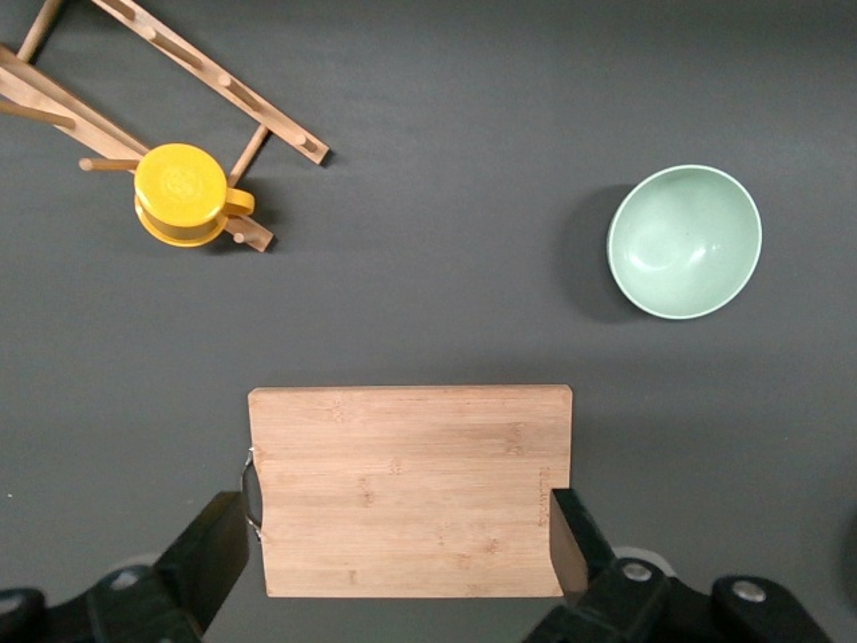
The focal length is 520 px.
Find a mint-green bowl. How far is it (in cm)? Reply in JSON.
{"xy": [686, 231], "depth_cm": 49.1}
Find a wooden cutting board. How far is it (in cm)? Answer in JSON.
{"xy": [409, 492], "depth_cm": 54.7}
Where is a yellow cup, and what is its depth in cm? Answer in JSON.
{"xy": [185, 200], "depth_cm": 40.5}
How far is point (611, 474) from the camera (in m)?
0.55
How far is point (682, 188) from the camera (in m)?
0.47
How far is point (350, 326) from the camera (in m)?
0.53
